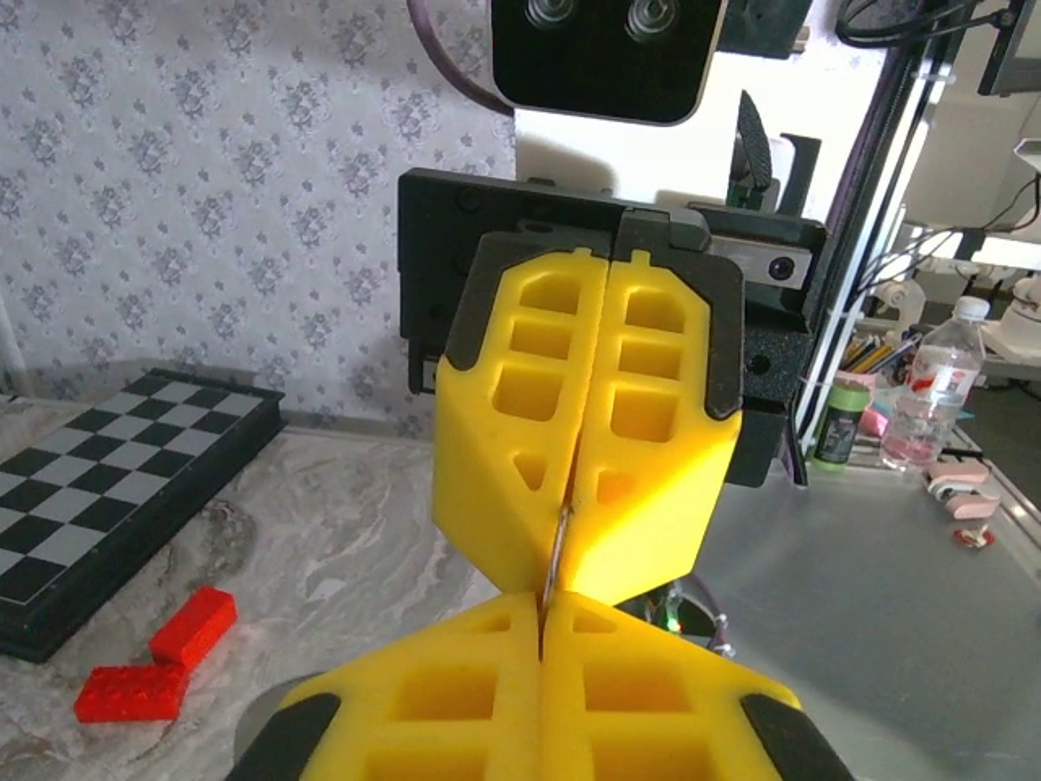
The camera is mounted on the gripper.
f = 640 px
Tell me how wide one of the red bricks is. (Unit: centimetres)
3.9

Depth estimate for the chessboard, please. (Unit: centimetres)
58.7

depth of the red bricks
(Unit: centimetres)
46.9

